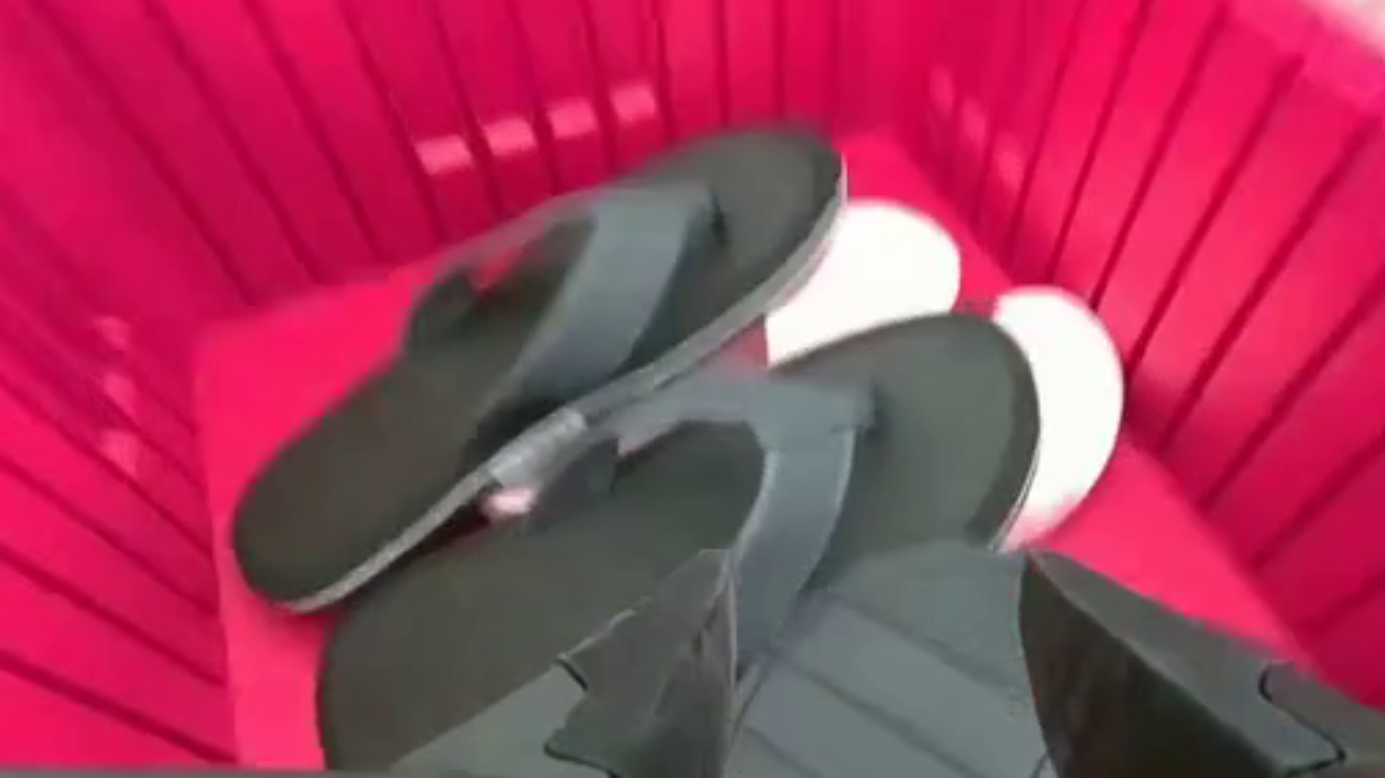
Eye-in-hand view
1. How long is the thin black flip-flop at x=666, y=257 from one end to the other? No need to be exact. Answer in a sentence.
That's around 28 centimetres.
2. Tell me the distance from the camera to the thin black flip-flop at x=666, y=257. No need to be exact. Tell me briefly.
Around 32 centimetres.
